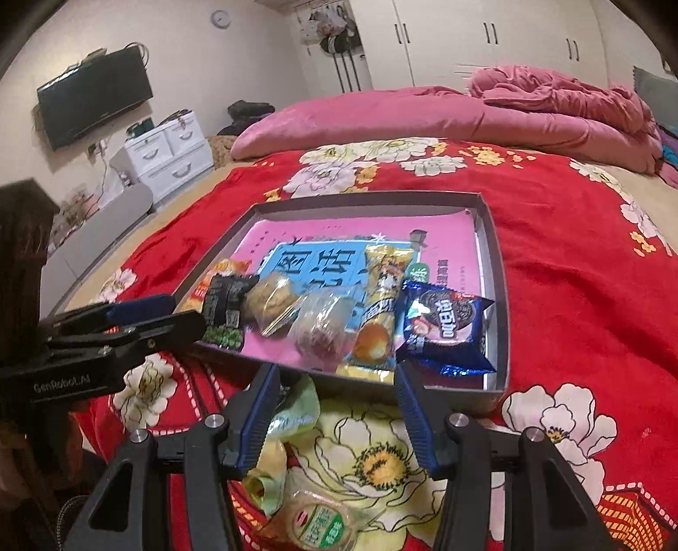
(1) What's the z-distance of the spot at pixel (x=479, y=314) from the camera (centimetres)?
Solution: 15.5
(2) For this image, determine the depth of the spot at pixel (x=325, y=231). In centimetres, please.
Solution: 31.9
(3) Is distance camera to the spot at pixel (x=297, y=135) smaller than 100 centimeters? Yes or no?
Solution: Yes.
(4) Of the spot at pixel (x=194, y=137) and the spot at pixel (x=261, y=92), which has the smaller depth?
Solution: spot at pixel (x=194, y=137)
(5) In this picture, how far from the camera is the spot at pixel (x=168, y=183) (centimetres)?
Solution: 127.5
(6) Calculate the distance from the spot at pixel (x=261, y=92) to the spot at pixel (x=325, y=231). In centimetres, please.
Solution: 272.1
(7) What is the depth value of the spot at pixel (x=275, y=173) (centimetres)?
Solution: 53.8
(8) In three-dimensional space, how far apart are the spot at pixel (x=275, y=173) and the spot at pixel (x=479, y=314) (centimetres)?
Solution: 50.7
